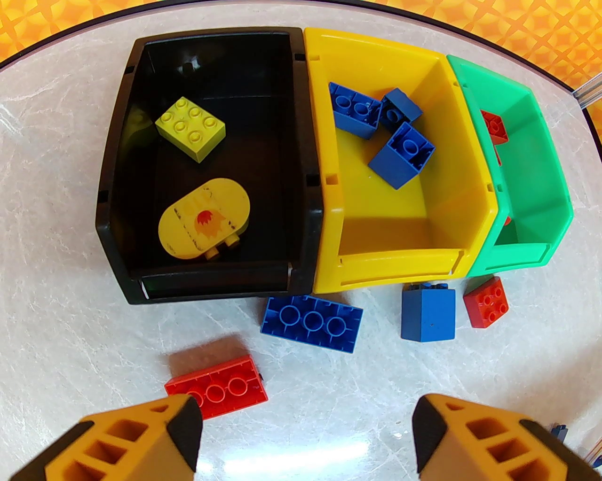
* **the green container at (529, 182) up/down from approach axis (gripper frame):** 1.3 inches up
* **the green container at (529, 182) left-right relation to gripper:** right
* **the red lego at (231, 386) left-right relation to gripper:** left
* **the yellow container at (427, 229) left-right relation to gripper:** right
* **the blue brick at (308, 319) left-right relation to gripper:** right
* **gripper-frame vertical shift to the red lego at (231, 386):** 3.3 inches down
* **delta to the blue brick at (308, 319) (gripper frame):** 0.6 inches right, 2.1 inches down, 4.1 inches forward
